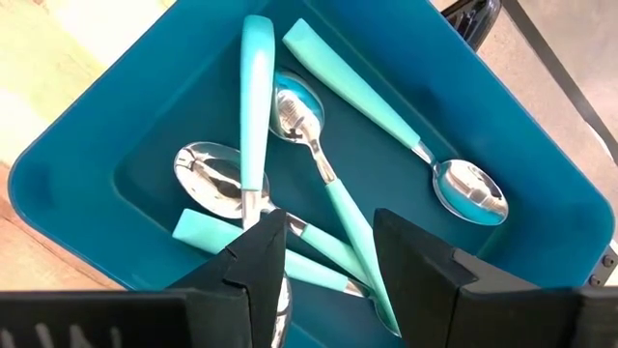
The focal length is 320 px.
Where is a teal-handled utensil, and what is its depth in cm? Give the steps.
Position in the image: (468, 193)
Endpoints: (284, 37), (503, 222)
Apparent span = √((503 − 284)² + (222 − 37)²) = 287 px
Real span ≈ 19.4 cm
Depth = focal length × real span / apparent span = 320 × 19.4 / 287 = 21.6 cm
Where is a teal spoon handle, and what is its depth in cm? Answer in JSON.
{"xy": [203, 231], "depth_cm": 17.8}
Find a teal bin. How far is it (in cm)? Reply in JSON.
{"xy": [99, 196], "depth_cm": 17.0}
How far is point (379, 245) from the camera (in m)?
0.100
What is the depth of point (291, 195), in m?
0.204
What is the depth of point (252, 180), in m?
0.155
